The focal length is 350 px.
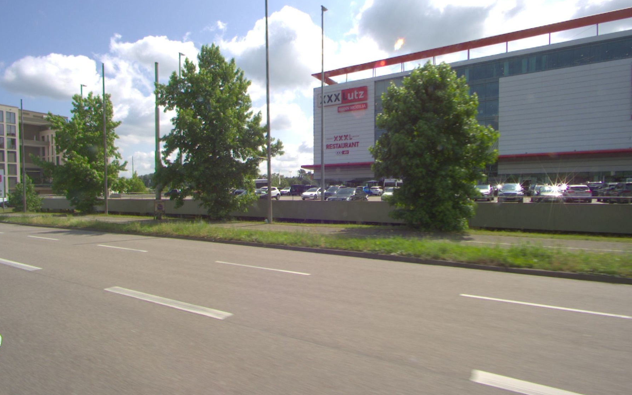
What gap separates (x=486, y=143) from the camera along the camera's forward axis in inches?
514

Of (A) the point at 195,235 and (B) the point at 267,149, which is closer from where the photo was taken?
(A) the point at 195,235

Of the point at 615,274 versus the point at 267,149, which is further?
the point at 267,149

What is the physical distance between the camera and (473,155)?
1386cm

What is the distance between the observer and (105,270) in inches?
301

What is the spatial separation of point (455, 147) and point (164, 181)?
16391 millimetres

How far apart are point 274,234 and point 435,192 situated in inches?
257

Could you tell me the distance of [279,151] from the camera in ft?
69.4

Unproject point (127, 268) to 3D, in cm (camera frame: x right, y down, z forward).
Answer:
(-431, 156, 786)

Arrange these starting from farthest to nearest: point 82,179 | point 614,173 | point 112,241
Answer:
1. point 614,173
2. point 82,179
3. point 112,241

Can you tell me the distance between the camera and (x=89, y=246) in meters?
11.4

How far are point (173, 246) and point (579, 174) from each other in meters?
68.7

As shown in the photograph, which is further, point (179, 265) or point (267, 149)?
point (267, 149)

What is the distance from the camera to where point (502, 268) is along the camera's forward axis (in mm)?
8032

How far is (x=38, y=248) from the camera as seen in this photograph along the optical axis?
10885mm

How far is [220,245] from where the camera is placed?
11.9 meters

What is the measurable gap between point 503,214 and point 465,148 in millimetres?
6882

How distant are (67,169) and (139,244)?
21885mm

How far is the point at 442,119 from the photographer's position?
14.2 metres

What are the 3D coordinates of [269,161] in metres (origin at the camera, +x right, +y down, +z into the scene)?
(-2.39, -1.80, 18.09)

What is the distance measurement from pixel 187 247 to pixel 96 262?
9.64 ft

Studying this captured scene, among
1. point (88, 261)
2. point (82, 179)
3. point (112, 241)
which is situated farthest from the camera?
point (82, 179)

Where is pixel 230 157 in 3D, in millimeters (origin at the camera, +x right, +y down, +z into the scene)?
(-5294, -2350, 21534)
